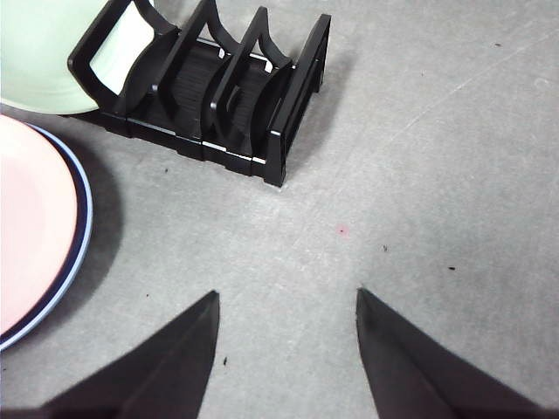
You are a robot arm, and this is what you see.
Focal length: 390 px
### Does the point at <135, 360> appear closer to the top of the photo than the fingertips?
No.

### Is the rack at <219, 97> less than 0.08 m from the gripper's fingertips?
No.

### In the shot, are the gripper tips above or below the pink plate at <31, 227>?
Below.

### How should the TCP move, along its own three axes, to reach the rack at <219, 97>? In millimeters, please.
left: 47, then up: 45, then forward: 180

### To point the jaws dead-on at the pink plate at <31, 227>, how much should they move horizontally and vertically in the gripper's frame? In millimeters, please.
left: 206, then down: 57

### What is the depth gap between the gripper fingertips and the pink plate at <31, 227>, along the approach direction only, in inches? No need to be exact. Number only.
7

